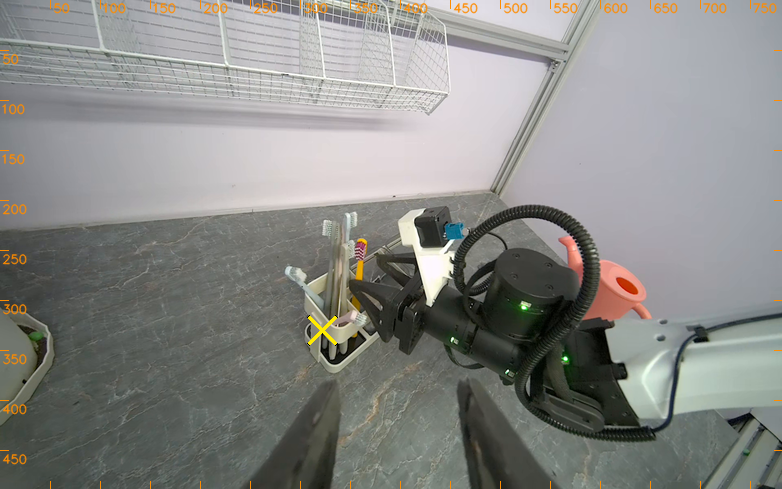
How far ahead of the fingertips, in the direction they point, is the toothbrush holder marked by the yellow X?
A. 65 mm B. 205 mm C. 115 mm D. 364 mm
B.
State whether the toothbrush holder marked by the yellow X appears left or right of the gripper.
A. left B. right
A.
